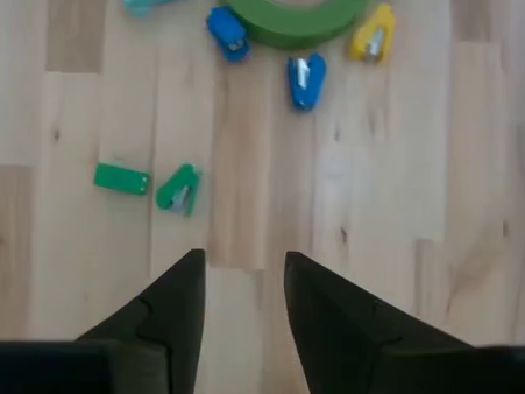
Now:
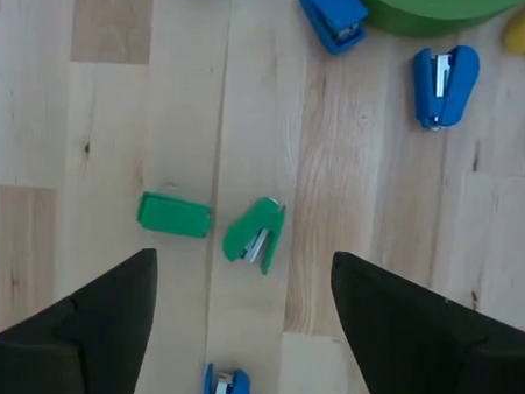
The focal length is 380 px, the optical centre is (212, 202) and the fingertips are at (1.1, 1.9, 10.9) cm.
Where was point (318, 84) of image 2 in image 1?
[222, 84]
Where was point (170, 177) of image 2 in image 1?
[118, 153]
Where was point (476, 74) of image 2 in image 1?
[324, 72]
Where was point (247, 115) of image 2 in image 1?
[173, 107]
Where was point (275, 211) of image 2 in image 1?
[193, 172]
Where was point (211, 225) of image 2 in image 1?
[148, 185]
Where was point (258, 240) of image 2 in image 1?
[181, 193]
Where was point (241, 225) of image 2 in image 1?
[170, 184]
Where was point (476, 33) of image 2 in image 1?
[327, 47]
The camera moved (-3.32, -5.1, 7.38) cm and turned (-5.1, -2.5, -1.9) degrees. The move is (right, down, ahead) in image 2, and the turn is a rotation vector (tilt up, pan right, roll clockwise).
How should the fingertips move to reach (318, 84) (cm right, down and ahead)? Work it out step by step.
Match in image 1: (222, 84)
Lens distortion: small
Corrected for the turn = (222, 84) rotated by (5.1, 2.5, 1.9) degrees = (244, 46)
Disparity in x = 244 - 318 = -74 px
Pixels from centre = 244 - 212 = 32 px
Depth = (focal length * move right - pixels from centre * move ahead) / disparity = (380 * (-3.32) - 32 * 7.38) / (-74) = (-1261.6 - 236.16) / (-74) = -1497.76 / (-74) = 20.2 cm
Right of the camera = (x - centre x) * depth / focal length = (318 - 212) * 20.2 / 380 = 5.6 cm
Down from the camera = (y - centre y) * depth / focal length = (84 - 202) * 20.2 / 380 = -6.3 cm
Offset = (right, down, depth) - fingertips = (5.6, -6.3, 20.2) - (1.1, 1.9, 10.9) = (4.5, -8.2, 9.3) cm
Would the fingertips close on that exact spot? no
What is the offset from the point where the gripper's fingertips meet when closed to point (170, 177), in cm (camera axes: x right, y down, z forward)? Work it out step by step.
Match in image 1: (118, 153)
Lens distortion: small
Corrected for the turn = (118, 153) rotated by (5.1, 2.5, 1.9) degrees = (136, 116)
Disparity in y = 116 - 177 = -61 px
Pixels from centre = 116 - 202 = -86 px
Depth = (focal length * move down - pixels from centre * move ahead) / disparity = (380 * (-5.1) - (-86) * 7.38) / (-61) = (-1938 - (-634.68)) / (-61) = -1303.32 / (-61) = 21.4 cm
Right of the camera = (x - centre x) * depth / focal length = (170 - 212) * 21.4 / 380 = -2.4 cm
Down from the camera = (y - centre y) * depth / focal length = (177 - 202) * 21.4 / 380 = -1.4 cm
Offset = (right, down, depth) - fingertips = (-2.4, -1.4, 21.4) - (1.1, 1.9, 10.9) = (-3.5, -3.3, 10.5) cm
Would the fingertips close on that exact spot? no
